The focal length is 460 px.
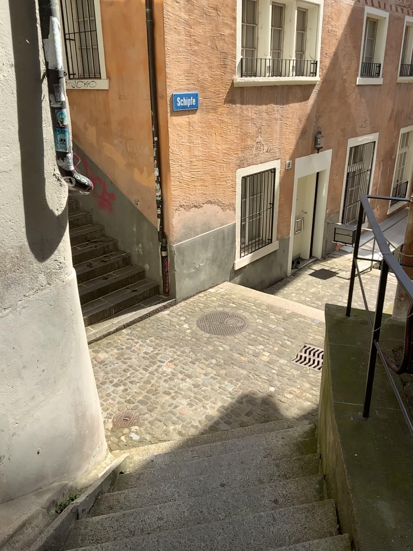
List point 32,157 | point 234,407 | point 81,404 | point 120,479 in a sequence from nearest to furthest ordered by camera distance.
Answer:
point 32,157
point 81,404
point 120,479
point 234,407

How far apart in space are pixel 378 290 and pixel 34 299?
1744 millimetres

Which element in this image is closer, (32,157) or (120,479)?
(32,157)

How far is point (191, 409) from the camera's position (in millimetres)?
4770

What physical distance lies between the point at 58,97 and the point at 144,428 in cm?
315

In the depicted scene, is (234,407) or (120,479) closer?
(120,479)

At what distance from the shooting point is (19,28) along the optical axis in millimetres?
1930

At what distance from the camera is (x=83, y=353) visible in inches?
113

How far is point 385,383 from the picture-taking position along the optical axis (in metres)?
2.66

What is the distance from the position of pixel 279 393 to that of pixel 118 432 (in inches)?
69.5

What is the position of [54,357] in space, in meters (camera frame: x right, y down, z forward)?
(-0.86, 0.47, 2.56)

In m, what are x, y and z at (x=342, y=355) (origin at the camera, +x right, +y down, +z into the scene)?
(0.86, 0.52, 2.93)

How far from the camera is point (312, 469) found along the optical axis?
2855 mm

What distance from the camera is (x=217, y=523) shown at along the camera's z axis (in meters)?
2.29

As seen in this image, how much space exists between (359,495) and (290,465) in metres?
1.05

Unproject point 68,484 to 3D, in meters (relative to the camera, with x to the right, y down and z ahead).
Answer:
(-0.86, 1.30, 2.84)

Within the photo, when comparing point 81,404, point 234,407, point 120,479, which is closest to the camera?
point 81,404

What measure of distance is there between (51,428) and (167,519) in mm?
819

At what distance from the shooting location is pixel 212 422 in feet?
14.4

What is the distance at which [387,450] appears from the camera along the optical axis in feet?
7.17

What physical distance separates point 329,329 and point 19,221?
2170 millimetres

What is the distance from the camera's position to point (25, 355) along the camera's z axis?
2.36m
